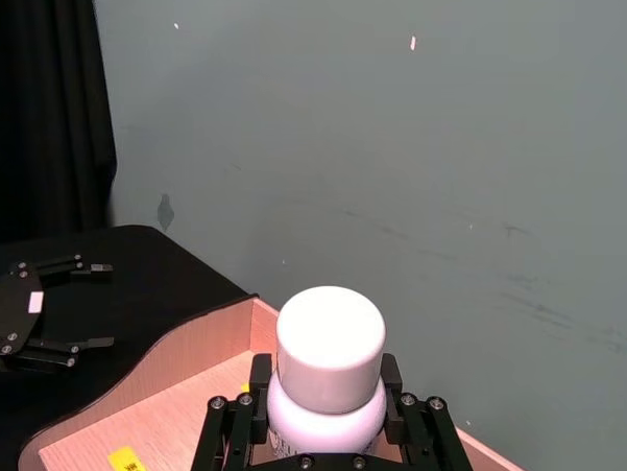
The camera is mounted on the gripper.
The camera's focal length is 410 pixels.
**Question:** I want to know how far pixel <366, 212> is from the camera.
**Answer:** 459 millimetres

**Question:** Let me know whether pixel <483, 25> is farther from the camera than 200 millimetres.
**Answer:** Yes

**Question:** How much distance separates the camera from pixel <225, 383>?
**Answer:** 334 millimetres

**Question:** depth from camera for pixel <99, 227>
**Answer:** 1027 millimetres

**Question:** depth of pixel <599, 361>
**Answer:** 326 millimetres

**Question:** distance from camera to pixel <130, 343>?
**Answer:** 499 millimetres

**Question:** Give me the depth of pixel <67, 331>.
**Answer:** 500 millimetres

